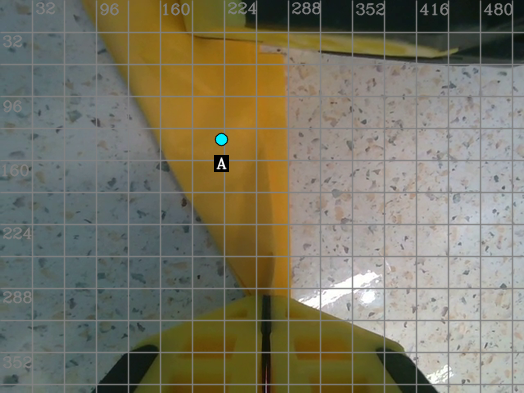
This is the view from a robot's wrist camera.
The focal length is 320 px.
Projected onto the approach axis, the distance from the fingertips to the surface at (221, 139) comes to 2.0 centimetres.
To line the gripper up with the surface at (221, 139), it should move 1.3 centimetres left and 4.6 centimetres up.
